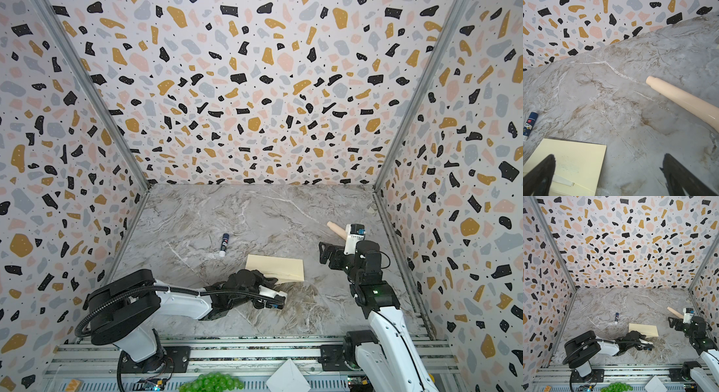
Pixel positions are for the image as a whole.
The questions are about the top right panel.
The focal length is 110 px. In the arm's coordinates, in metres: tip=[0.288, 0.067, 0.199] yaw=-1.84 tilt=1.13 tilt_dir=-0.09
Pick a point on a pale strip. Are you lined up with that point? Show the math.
Pale strip: at (563, 181)
Spot straight below the gripper: (638, 173)
Gap right in the picture ≈ -0.170 m
Gap up in the picture ≈ -0.012 m
Picture right, in the arm's axes = (cos(yaw), sin(yaw)) = (cos(-1.84), sin(-1.84)) = (-0.266, -0.964)
Picture up, in the arm's axes = (-sin(yaw), cos(yaw)) = (0.964, -0.266)
Move = gap right × picture right + gap up × picture up = -0.170 × (-0.266, -0.964) + (-0.012) × (0.964, -0.266) = (0.034, 0.167) m
Target = tip + move = (0.288, 0.067) + (0.034, 0.167) = (0.322, 0.234) m
Length of the move = √(0.034² + 0.167²) = 0.170 m
Lined up (within 0.02 m)? 0.170 ≥ 0.02, so no
